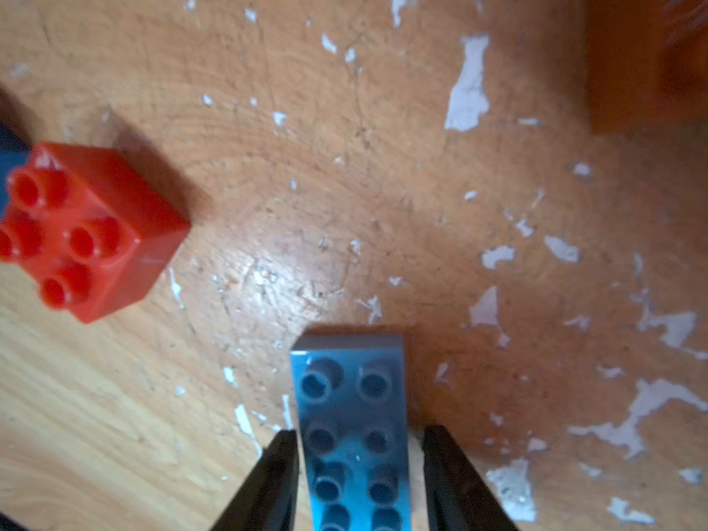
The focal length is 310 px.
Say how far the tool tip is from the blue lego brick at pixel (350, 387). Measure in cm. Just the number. 2.5
